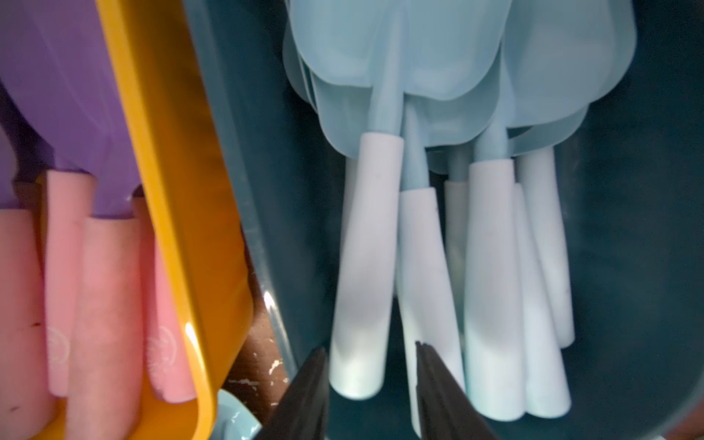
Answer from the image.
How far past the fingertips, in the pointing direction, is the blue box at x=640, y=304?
2.8 centimeters or so.
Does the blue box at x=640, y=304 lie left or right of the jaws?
Confirmed: right.
